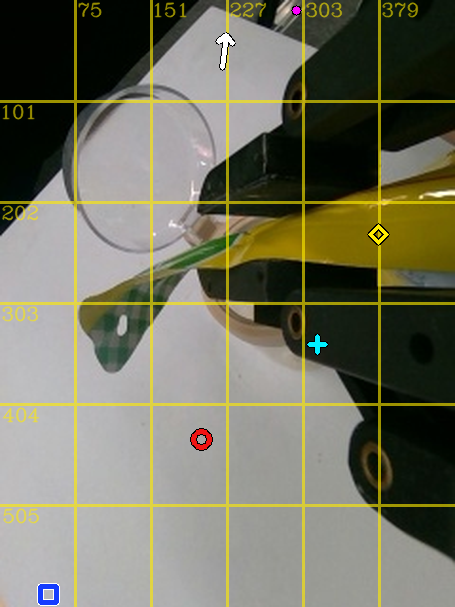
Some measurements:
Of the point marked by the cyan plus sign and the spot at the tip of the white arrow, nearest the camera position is the point marked by the cyan plus sign.
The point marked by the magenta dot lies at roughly 50 in from the camera.
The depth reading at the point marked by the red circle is 12 in.
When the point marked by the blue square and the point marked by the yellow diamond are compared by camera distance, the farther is the point marked by the blue square.
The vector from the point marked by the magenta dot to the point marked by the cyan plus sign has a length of 61 in.
